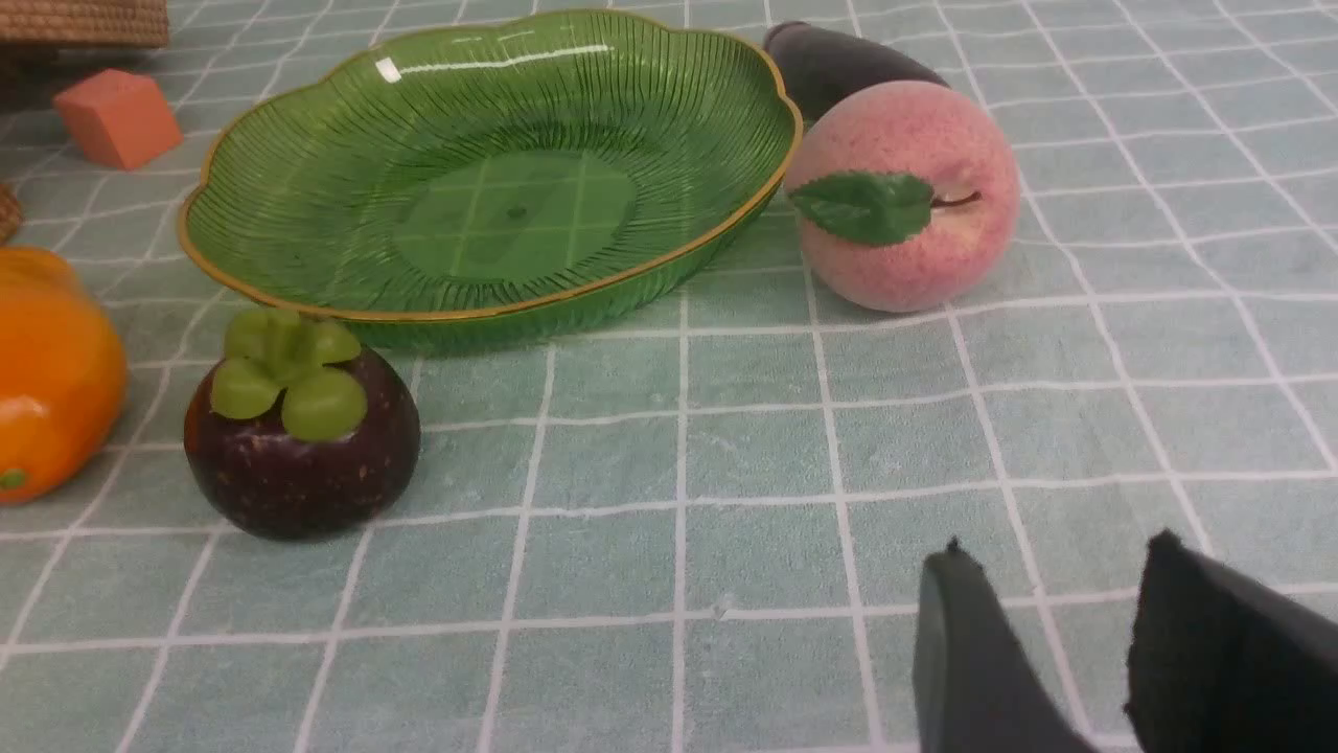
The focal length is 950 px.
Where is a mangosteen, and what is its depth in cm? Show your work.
Pixel: (304, 435)
Endpoints: (254, 533), (352, 336)
Apparent span = √((352 - 254)² + (533 - 336)²) = 220 px
Physical span ≈ 6.3 cm
Depth = focal length × physical span / apparent span = 950 × 6.3 / 220 = 27.2 cm
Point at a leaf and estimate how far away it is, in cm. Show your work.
Pixel: (866, 205)
Endpoints: (795, 207), (929, 210)
Apparent span = √((929 - 795)² + (210 - 207)²) = 134 px
Physical span ≈ 4.4 cm
Depth = focal length × physical span / apparent span = 950 × 4.4 / 134 = 31.2 cm
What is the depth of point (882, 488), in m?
0.286
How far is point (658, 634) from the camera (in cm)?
25.6
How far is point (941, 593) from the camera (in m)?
0.097
